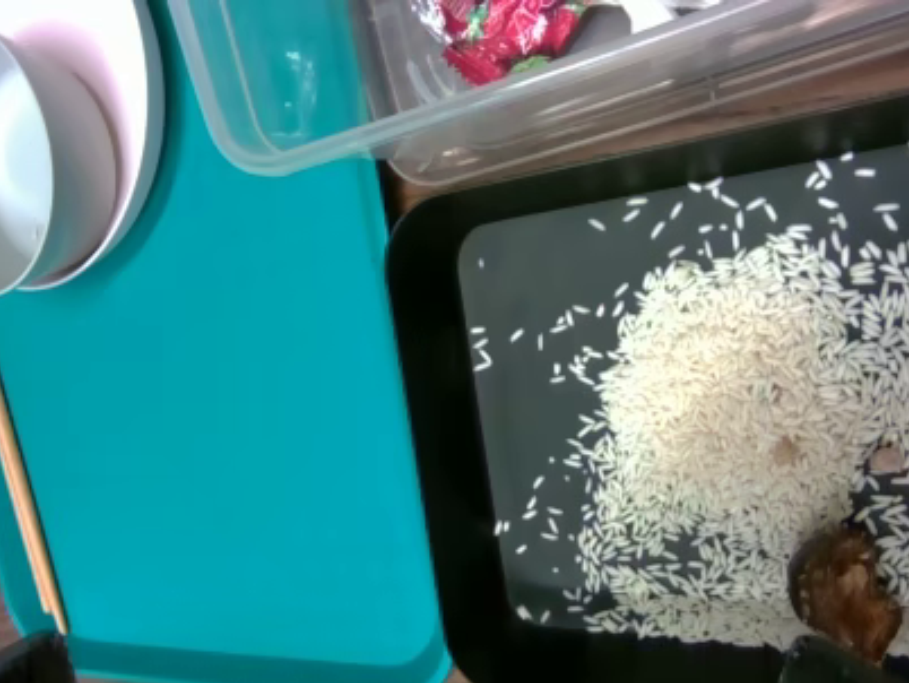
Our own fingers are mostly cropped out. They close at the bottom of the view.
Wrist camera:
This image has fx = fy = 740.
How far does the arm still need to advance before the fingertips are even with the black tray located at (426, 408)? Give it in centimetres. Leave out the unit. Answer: 18.7
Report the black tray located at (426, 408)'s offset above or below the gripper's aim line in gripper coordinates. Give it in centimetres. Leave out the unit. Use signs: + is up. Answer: -4.9
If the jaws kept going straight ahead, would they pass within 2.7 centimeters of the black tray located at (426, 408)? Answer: No.
